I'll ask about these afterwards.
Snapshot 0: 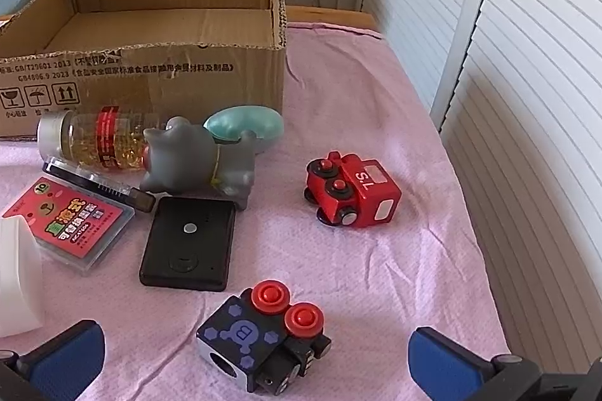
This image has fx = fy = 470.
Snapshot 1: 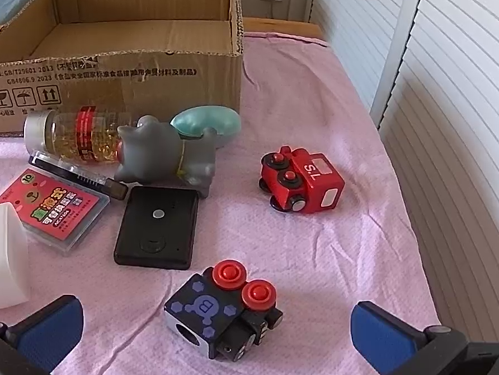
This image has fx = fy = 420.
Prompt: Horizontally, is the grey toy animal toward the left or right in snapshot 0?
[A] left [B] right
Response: [A]

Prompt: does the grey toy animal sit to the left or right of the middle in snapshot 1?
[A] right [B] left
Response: [B]

